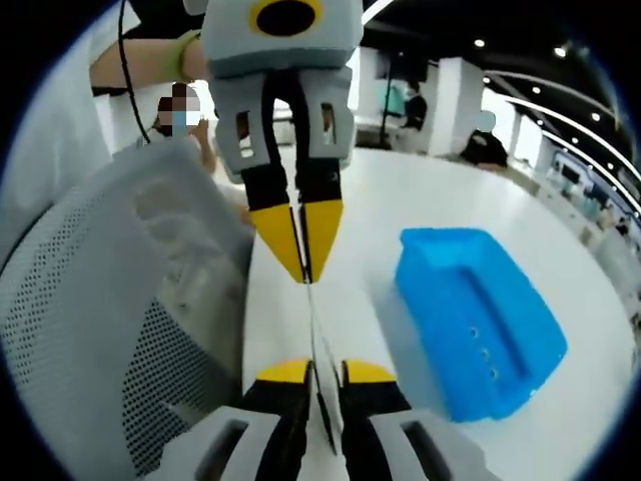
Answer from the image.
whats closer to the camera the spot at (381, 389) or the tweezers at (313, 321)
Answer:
the spot at (381, 389)
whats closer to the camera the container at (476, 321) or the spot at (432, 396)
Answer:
the spot at (432, 396)
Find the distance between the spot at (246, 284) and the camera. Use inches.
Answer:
8.4in
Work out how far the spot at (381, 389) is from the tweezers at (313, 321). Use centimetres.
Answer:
10.1cm
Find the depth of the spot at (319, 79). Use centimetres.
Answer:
8.8cm
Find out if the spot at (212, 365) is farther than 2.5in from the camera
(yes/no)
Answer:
yes
